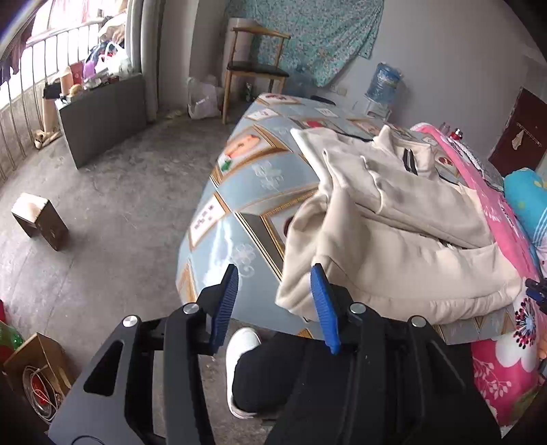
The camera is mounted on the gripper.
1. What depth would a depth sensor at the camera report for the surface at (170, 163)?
The surface at (170, 163) is at a depth of 95.8 cm.
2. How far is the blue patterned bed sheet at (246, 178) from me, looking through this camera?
From the lens, the blue patterned bed sheet at (246, 178) is about 26.8 cm away.
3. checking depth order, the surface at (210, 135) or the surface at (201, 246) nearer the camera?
Between the surface at (201, 246) and the surface at (210, 135), the nearer to the camera turns out to be the surface at (201, 246).
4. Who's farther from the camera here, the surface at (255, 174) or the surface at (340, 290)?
Of the surface at (255, 174) and the surface at (340, 290), the more remote from the camera is the surface at (255, 174).
